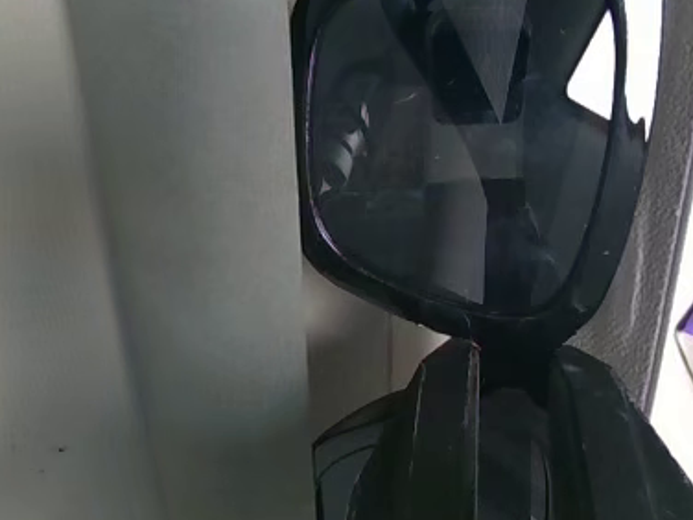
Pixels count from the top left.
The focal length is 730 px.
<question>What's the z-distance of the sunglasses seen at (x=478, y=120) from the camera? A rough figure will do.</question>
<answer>Estimated at 110mm.</answer>
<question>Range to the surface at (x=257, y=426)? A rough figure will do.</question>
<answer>Estimated at 116mm.</answer>
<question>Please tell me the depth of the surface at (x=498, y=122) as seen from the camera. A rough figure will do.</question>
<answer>Somewhere near 110mm.</answer>
